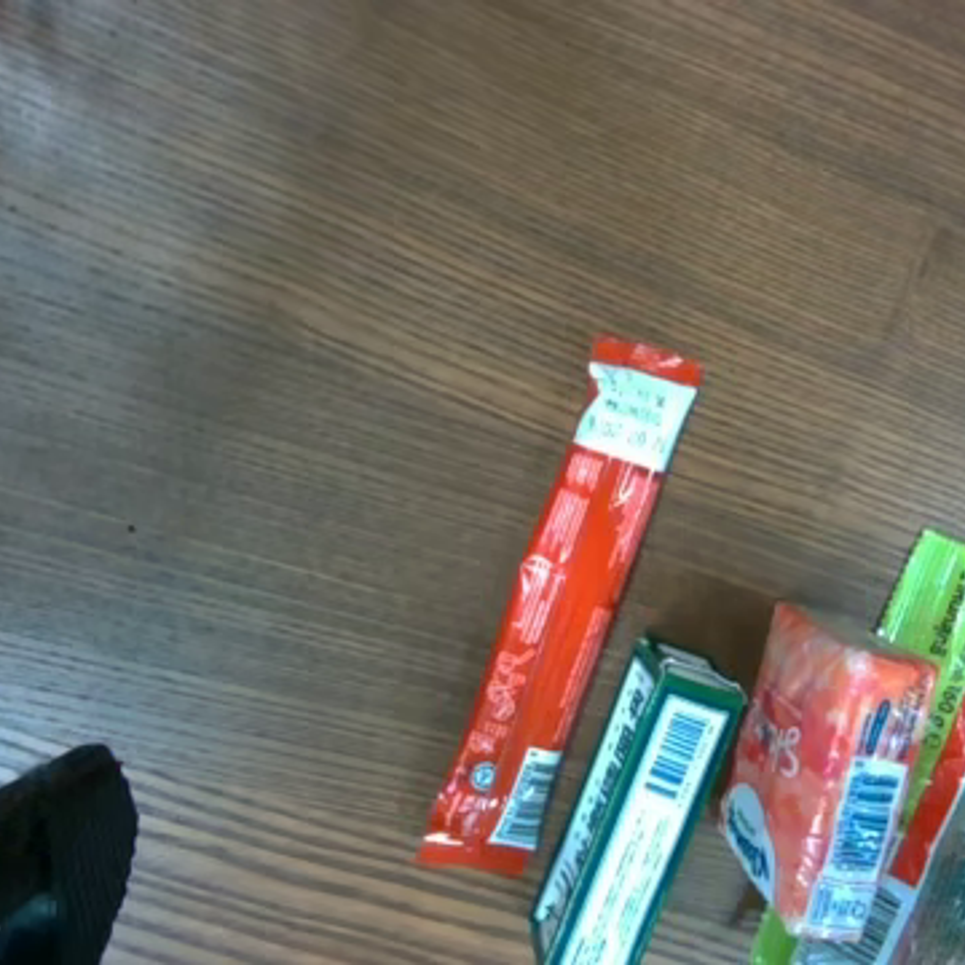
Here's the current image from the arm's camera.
Query: Suppose a camera move to centre the green box at pixel [668, 733] is too small. Which side of centre will the green box at pixel [668, 733] still be on, left or right? Return JSON.
Result: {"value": "right"}
Query: Which half of the photo should I crop off to keep the green box at pixel [668, 733], left or right? Return JSON.
Result: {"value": "left"}
